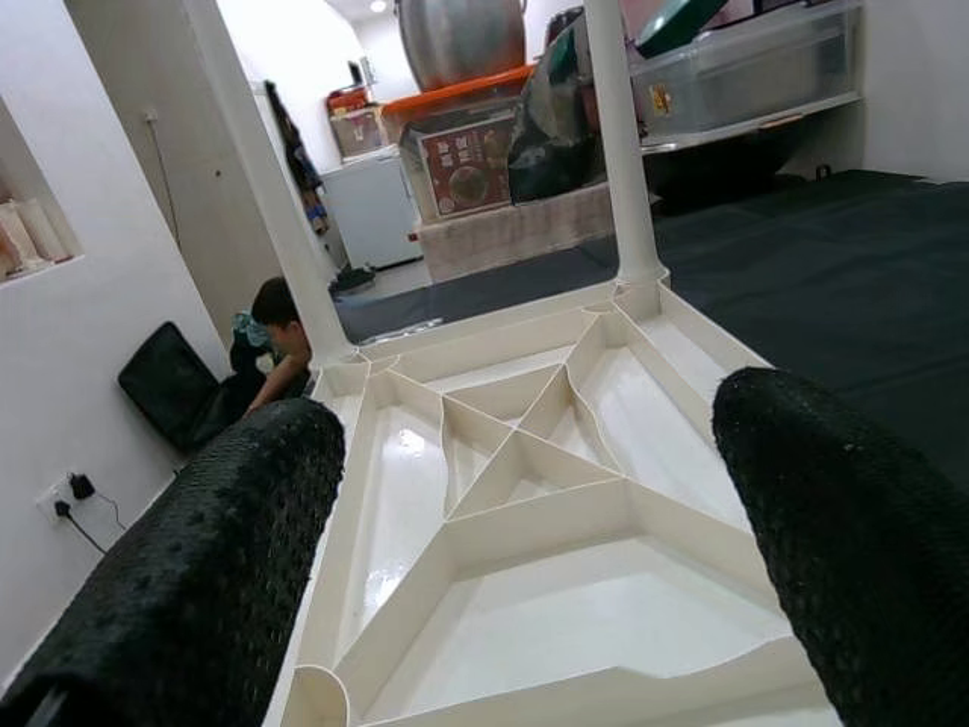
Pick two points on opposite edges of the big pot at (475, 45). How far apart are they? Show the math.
Real size ≈ 25.7 cm
Opposite edges: (405, 45), (524, 45)
Size in the image = 524 - 405 = 119 px
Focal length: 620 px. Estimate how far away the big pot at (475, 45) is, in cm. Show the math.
Depth = focal length * real size / size in the image = 620 * 25.7 / 119 = 133.9 cm
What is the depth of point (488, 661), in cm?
27.5
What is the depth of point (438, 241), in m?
1.349
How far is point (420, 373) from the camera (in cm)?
58.7
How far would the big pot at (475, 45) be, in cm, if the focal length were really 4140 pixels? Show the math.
Depth = focal length * real size / size in the image = 4140 * 25.7 / 119 = 894.1 cm
